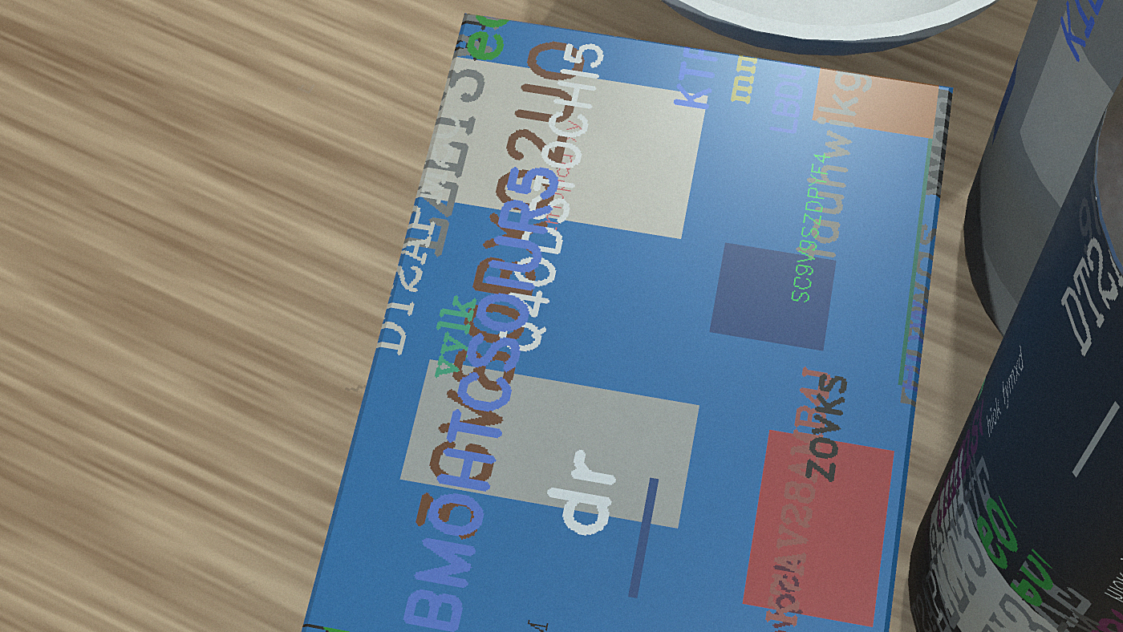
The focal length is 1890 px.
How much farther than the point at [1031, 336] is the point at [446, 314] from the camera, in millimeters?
About 70 mm further away.
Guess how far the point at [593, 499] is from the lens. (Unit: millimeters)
Depth: 277 mm.
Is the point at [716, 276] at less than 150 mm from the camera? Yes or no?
no
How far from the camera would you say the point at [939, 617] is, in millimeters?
About 286 mm.
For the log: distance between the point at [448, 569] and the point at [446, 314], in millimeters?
~41 mm
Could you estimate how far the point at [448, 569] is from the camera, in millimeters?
That's 273 mm.
